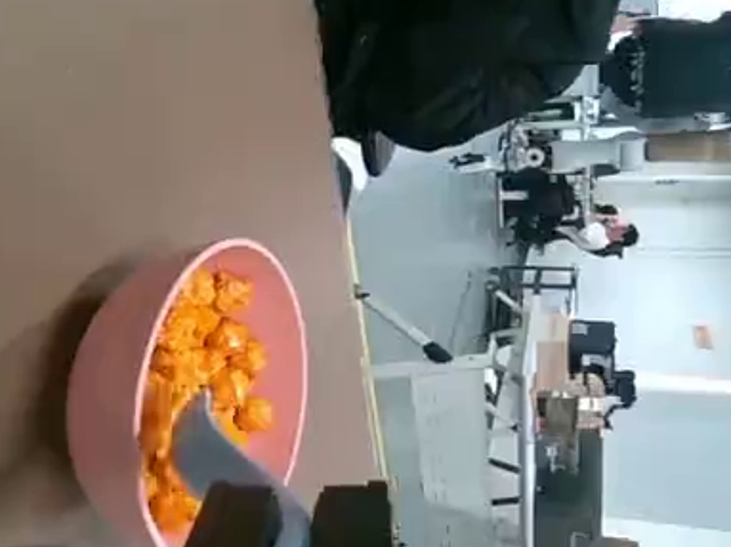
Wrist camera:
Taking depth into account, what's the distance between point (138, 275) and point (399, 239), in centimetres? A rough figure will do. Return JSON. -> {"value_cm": 332}
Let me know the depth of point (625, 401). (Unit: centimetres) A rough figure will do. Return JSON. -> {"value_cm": 505}
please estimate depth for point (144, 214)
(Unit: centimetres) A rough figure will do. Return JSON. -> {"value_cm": 33}
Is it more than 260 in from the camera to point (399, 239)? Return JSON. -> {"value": false}
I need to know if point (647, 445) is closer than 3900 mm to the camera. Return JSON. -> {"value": false}
